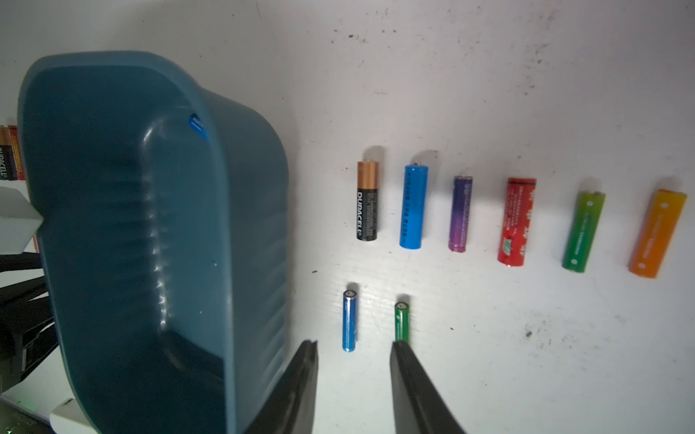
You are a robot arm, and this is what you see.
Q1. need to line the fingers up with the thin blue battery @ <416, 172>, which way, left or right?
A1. right

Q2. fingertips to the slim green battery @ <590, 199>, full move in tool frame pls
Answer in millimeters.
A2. right by 128, then up by 37, then forward by 58

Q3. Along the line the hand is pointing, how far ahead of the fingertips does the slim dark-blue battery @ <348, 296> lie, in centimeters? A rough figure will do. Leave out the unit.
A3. 7

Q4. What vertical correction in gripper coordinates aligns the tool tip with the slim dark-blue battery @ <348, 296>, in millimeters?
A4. down by 39

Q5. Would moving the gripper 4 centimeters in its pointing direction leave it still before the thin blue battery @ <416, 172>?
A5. Yes.

